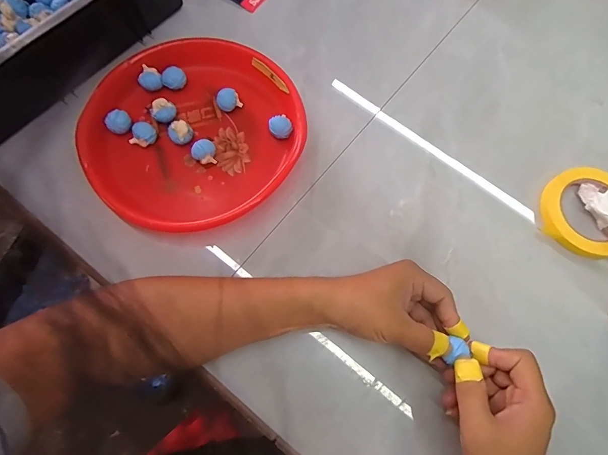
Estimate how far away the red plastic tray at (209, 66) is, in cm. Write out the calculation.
Opposite edges: (74, 134), (306, 134)
Actual size ~ 28.5 cm
Apparent size = 306 - 74 = 232 px
Focal length ~ 370 px
Distance from the camera = focal length * actual size / apparent size = 370 * 28.5 / 232 = 45.5 cm
